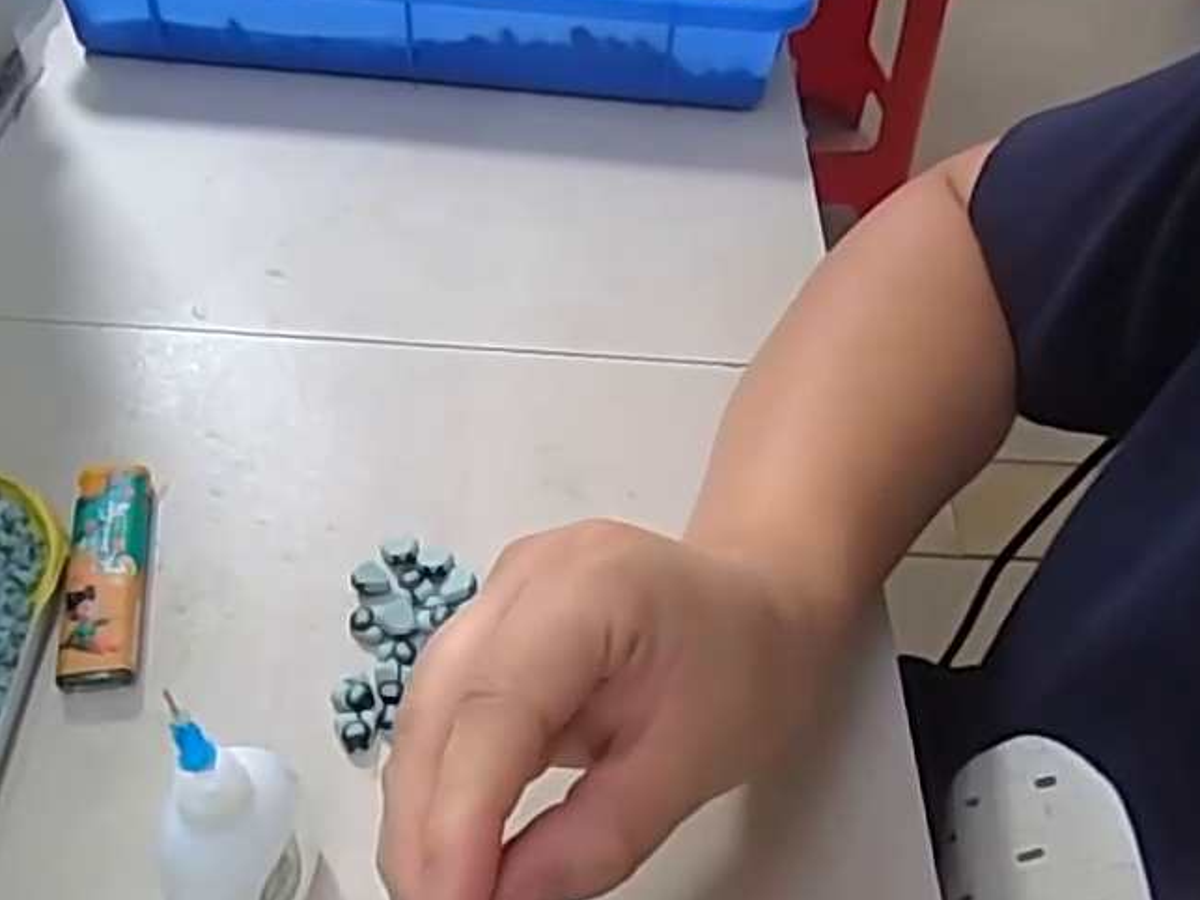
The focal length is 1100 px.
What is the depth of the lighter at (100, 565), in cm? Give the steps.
Edge pixels: (117, 467), (95, 688)
True span ≈ 7.1 cm
Span in the image = sqrt((117 - 95)^2 + (688 - 467)^2) = 222 px
Distance from the camera = focal length * true span / span in the image = 1100 * 7.1 / 222 = 35.2 cm
